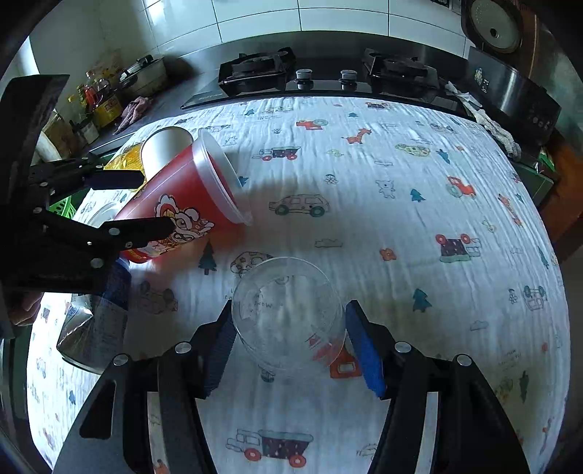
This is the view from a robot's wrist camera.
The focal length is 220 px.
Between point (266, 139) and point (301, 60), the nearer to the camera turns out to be point (266, 139).
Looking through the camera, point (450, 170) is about 21.4 centimetres away.
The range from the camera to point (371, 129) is 26.9 centimetres.
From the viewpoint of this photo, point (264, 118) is 31.5 centimetres away.
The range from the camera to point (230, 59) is 65.9 centimetres.
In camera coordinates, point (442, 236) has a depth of 17.1 centimetres.
